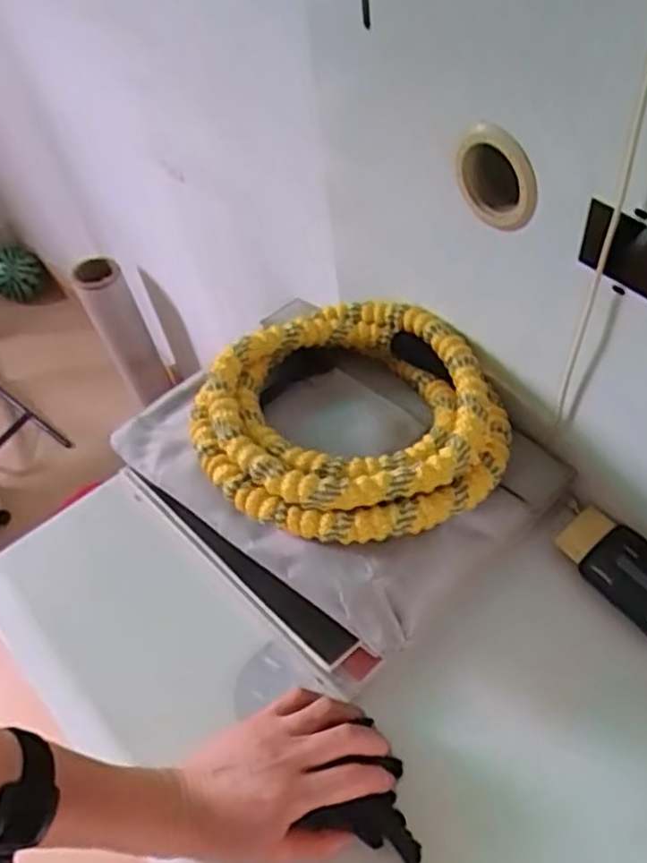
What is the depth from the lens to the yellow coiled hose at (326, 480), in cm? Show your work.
Edges: (189, 423), (510, 423)
Physical size across the view ≈ 27.3 cm
Size in pixels = 510 − 189 = 321 px
Focal length ≈ 690 px
Depth = focal length × physical size / size in pixels = 690 × 27.3 / 321 = 58.7 cm
